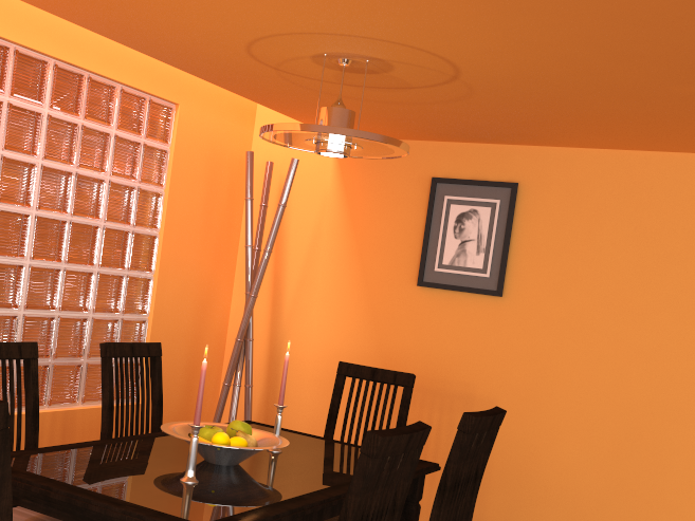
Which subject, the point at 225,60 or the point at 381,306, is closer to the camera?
the point at 225,60

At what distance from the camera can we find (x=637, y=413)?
355 cm

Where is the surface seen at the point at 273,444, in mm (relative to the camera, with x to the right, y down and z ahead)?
(-191, 476, 2401)

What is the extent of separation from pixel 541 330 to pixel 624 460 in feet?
1.88

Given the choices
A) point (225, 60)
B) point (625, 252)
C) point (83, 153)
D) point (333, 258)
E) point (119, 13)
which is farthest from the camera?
point (333, 258)

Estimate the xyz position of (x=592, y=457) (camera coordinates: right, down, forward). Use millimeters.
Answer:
(927, 747, 3605)

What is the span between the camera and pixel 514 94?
115 inches

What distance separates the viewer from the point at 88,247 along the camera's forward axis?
11.3ft

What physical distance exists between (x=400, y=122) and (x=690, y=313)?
50.0 inches

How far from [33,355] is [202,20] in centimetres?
102

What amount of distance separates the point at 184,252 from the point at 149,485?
204 cm

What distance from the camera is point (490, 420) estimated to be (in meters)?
2.42

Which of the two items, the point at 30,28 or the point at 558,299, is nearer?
the point at 30,28

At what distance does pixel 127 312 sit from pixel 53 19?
45.7 inches

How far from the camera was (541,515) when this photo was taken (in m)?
3.67

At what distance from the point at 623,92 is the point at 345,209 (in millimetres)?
1621

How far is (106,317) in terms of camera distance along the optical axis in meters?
3.58

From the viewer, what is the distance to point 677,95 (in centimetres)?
271

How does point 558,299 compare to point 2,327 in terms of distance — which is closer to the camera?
point 2,327

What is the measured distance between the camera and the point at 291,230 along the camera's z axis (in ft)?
13.9

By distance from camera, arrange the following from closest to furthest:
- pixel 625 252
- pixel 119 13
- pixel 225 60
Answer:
pixel 119 13 → pixel 225 60 → pixel 625 252

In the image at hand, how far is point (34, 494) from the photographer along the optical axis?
196cm

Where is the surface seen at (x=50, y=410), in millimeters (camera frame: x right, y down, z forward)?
(-1089, 550, 3345)
